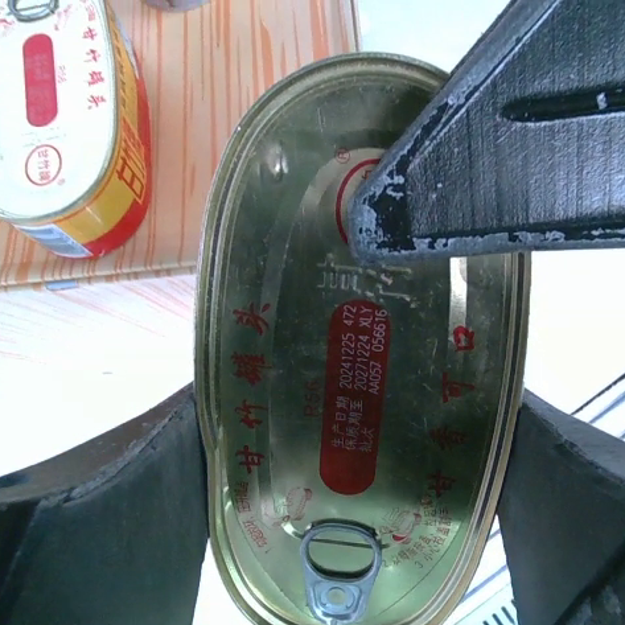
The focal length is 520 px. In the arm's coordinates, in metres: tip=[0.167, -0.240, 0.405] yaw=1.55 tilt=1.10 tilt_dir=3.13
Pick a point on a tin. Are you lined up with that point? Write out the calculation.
Tin: pixel (360, 389)
Going straight down, the gripper lands at: (354, 382)
Gap right in the picture: about 0.002 m
Gap up in the picture: about -0.005 m
Picture right, in the arm's axes = (cos(yaw), sin(yaw)) = (cos(1.55), sin(1.55)) = (0.021, 1.000)
Picture up, in the arm's axes = (-sin(yaw), cos(yaw)) = (-1.000, 0.021)
Move = gap right * picture right + gap up * picture up = 0.002 * (0.021, 1.000) + (-0.005) * (-1.000, 0.021) = (0.005, 0.002) m
Target = tip + move = (0.167, -0.240) + (0.005, 0.002) = (0.172, -0.238) m
Length of the move = sqrt(0.005^2 + 0.002^2) = 0.005 m
Lined up (within 0.02 m)? 0.005 < 0.02, so yes
